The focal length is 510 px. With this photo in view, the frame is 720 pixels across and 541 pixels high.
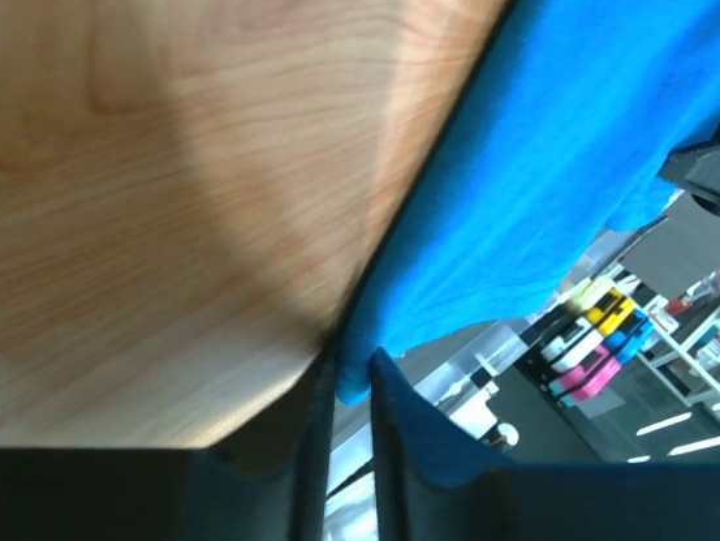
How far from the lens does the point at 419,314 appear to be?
0.143 metres

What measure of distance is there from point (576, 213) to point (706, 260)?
8.657 feet

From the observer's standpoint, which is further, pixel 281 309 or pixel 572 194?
pixel 572 194

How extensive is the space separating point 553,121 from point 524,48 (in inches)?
1.32

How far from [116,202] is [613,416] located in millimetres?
4627

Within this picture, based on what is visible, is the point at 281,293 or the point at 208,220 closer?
the point at 208,220

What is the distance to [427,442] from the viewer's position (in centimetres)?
8.1

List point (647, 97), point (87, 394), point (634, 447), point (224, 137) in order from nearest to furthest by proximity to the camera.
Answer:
point (224, 137), point (87, 394), point (647, 97), point (634, 447)

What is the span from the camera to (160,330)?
7.7 centimetres

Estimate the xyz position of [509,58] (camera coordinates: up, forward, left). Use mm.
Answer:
(31, 77, -22)

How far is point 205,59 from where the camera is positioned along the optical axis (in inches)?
1.80

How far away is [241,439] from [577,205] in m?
0.128

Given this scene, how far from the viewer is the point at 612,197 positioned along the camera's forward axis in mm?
166

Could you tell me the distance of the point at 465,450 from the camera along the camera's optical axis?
7.7cm

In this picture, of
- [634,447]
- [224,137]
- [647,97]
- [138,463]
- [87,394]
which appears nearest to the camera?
[138,463]

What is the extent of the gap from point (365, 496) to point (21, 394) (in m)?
0.923

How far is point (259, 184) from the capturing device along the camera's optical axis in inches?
2.57

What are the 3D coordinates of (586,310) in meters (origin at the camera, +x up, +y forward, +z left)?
(-0.324, 4.056, -1.810)

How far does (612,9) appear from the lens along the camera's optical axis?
0.277ft

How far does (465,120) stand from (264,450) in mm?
62

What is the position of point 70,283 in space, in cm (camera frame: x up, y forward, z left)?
(-0.1, 5.6, 3.2)

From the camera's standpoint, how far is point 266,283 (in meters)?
0.088

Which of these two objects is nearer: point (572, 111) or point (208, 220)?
point (208, 220)
